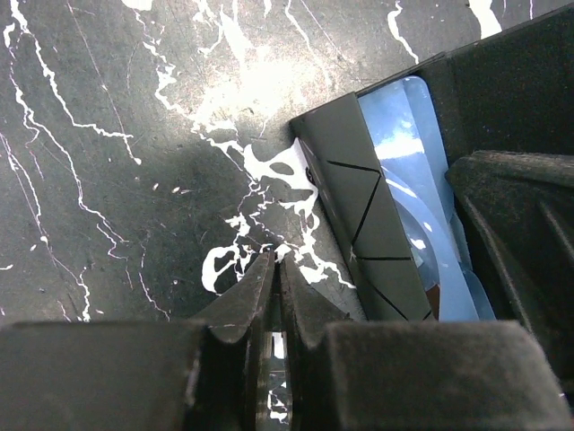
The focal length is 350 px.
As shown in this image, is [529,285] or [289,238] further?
[289,238]

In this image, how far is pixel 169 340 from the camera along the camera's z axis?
32 millimetres

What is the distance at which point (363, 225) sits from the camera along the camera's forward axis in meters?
0.123

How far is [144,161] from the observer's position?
135 millimetres

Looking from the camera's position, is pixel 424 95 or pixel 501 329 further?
pixel 424 95

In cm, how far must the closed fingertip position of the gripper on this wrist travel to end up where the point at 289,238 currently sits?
1.2

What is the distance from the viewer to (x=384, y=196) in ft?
0.379

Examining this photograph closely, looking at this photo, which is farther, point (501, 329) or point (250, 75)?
point (250, 75)

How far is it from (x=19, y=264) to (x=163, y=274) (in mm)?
55

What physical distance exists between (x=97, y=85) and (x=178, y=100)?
0.029 meters

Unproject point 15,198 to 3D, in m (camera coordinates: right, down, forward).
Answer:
(-0.100, -0.007, 0.131)

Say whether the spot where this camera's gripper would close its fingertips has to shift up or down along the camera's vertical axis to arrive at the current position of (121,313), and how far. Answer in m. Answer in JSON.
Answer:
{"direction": "down", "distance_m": 0.021}

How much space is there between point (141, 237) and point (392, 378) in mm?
129

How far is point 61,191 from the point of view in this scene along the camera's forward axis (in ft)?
0.436

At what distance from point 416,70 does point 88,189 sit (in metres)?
0.133

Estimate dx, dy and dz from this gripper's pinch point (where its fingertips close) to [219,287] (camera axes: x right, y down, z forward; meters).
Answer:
(-0.024, 0.011, 0.001)

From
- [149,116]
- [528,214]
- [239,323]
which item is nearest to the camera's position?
[239,323]

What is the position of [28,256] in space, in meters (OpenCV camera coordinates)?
(-0.099, 0.015, 0.136)

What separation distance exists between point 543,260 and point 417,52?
91 mm

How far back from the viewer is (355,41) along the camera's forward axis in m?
0.138

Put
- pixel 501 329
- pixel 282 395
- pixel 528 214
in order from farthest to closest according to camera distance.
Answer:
pixel 282 395 → pixel 528 214 → pixel 501 329

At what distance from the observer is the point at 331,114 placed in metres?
0.112

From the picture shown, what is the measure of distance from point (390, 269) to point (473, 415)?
3.93 inches

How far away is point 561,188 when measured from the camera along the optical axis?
101 millimetres

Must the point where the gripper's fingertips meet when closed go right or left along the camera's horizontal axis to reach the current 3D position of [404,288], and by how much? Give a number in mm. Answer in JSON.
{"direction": "right", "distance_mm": 46}

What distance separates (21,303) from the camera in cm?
13.9

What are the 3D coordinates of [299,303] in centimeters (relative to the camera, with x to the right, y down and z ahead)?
(0.5, 2.2, 9.1)
